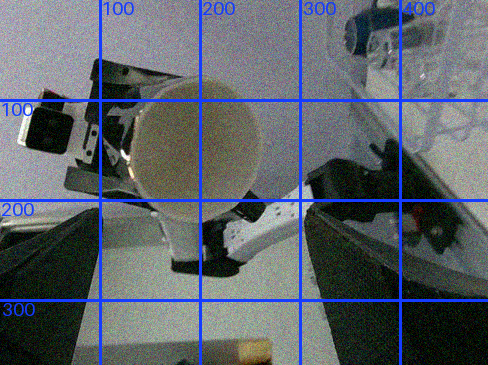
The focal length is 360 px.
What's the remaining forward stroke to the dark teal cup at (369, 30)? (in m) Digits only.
0.315
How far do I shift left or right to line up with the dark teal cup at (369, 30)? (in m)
right 0.204
